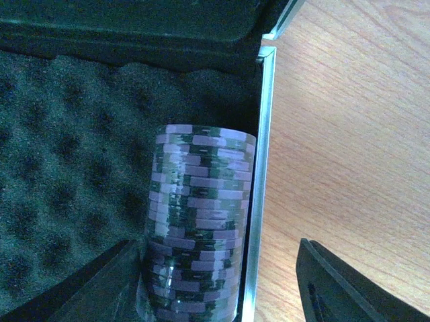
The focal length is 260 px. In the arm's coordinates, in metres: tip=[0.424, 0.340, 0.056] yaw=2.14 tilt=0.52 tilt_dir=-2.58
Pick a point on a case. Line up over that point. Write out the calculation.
Case: at (266, 121)
Going straight down, the gripper lands at: (217, 253)
Gap right in the image ≈ 0.019 m
Gap up in the image ≈ 0.050 m
Image right, in the arm's axes = (cos(yaw), sin(yaw)) = (cos(2.14), sin(2.14)) = (-0.539, 0.842)
Image up, in the arm's axes = (-sin(yaw), cos(yaw)) = (-0.842, -0.539)
Move = gap right * image right + gap up * image up = 0.019 * (-0.539, 0.842) + 0.050 * (-0.842, -0.539) = (-0.052, -0.011) m
Goal = tip + move = (0.424, 0.340) + (-0.052, -0.011) = (0.372, 0.329) m
Length of the move = sqrt((-0.052)^2 + (-0.011)^2) = 0.053 m
Lined up before the move (within 0.02 m)? 0.053 >= 0.02, so no
